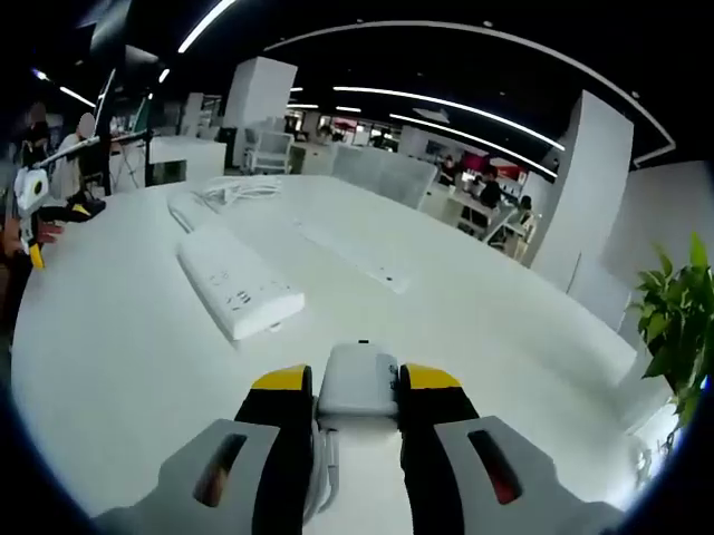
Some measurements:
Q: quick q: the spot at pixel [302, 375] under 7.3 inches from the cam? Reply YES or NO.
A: YES.
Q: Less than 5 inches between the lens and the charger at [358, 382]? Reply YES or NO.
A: YES.
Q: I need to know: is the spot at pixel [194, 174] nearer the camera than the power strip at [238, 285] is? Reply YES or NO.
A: NO.
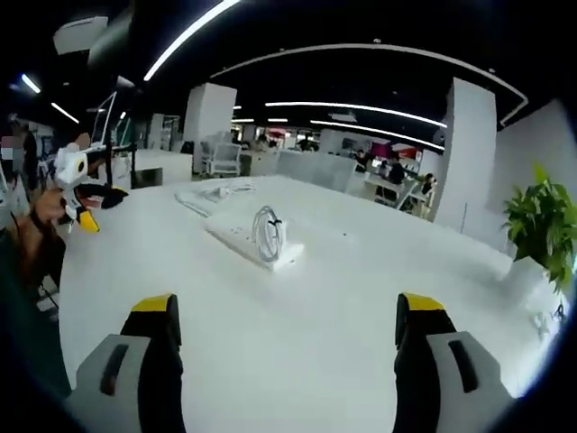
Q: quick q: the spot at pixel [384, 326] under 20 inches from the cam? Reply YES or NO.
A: YES.
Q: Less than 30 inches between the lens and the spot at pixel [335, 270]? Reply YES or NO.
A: YES.
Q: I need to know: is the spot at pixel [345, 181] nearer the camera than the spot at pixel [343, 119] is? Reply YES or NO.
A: YES.
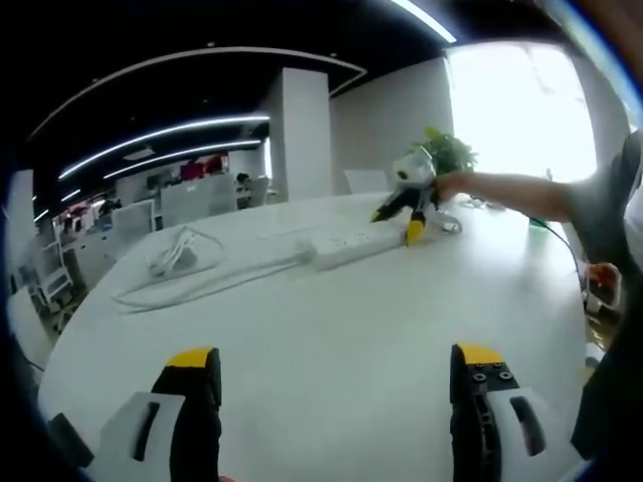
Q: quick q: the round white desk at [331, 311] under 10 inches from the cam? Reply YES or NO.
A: YES.
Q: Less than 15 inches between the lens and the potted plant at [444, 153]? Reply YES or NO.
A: NO.
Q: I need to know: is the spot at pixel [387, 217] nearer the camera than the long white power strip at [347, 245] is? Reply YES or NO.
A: NO.
